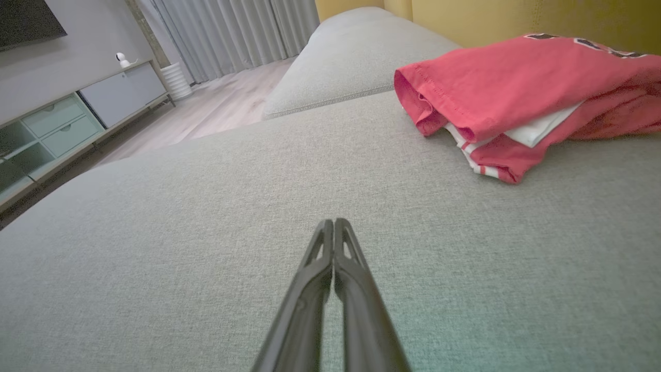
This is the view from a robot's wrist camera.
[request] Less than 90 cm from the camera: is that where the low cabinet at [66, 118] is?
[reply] no
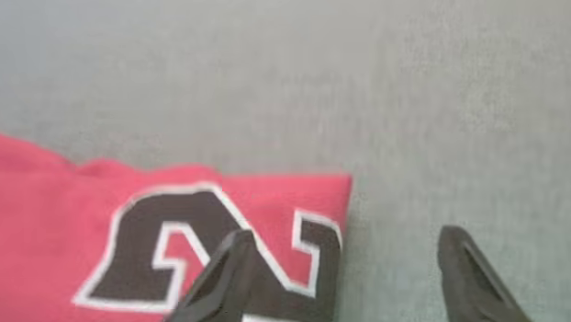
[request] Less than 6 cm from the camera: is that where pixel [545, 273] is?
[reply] no
